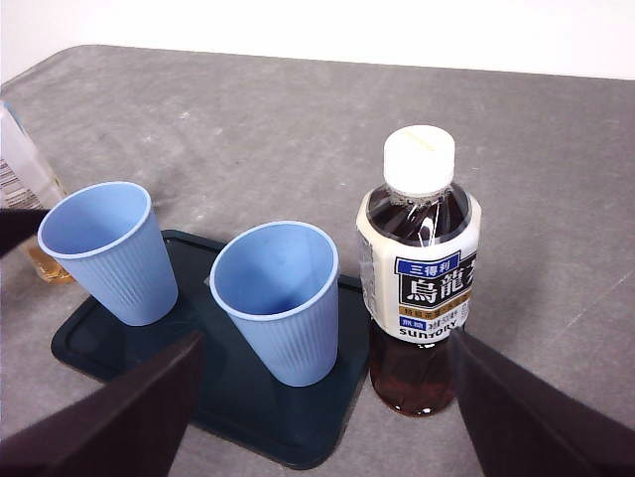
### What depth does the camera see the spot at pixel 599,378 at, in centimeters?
32.1 cm

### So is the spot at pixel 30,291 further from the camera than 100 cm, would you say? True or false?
false

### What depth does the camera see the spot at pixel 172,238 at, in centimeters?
46.9 cm

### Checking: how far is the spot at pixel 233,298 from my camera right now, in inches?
11.9 in

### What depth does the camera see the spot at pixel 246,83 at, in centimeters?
70.0 cm

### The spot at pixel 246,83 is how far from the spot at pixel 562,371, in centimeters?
58.3 cm

